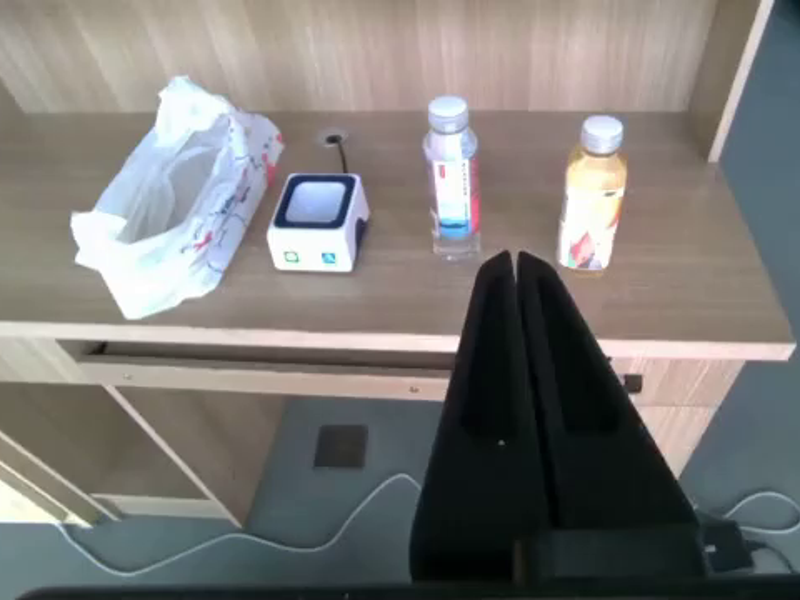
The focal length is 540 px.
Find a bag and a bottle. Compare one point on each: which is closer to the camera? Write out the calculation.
Bag: at (225, 152), depth ≈ 69.6 cm
Bottle: at (452, 144), depth ≈ 53.6 cm
Compare the depths: 53.6 < 69.6
Closer to the camera: bottle
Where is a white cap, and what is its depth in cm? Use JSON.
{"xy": [604, 127], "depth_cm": 51.2}
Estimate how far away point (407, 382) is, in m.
0.671
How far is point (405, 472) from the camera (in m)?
1.182
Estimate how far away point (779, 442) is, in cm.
133.3
